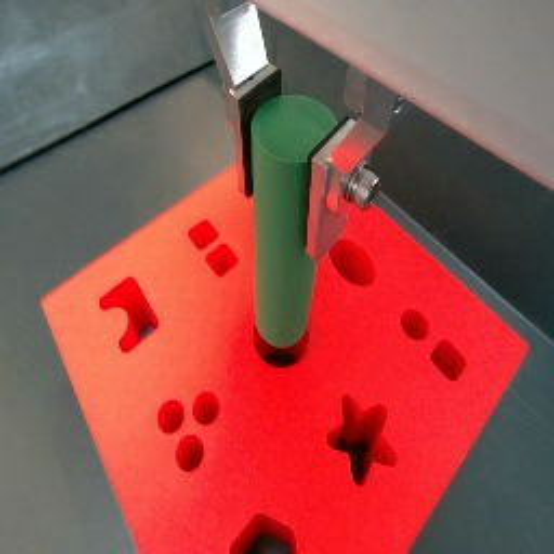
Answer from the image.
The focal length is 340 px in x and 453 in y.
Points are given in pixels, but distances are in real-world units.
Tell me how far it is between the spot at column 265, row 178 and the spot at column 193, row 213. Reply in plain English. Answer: I get 15.0 centimetres.
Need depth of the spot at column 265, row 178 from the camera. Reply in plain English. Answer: I'd say 12.6 centimetres.
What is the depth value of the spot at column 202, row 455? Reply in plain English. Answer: Depth: 19.3 centimetres.
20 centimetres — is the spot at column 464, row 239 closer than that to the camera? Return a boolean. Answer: false
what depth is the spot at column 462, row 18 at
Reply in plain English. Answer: Estimated at 6.1 centimetres.
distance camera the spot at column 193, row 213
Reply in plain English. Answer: Close to 26.4 centimetres.
